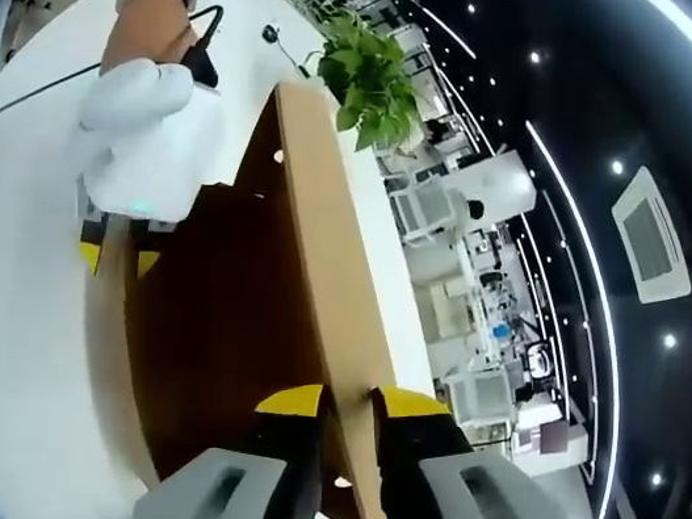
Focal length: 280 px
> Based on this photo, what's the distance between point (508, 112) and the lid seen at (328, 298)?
5.51 meters
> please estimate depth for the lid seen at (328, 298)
0.12 meters
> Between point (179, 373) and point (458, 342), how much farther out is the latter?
2.33 meters
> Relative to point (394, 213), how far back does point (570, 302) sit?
1.16 meters
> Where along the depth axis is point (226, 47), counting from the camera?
0.47 meters
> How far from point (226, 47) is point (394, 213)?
2.23 meters
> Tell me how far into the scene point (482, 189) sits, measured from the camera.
4.71 meters
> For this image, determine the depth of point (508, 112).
3.89 meters
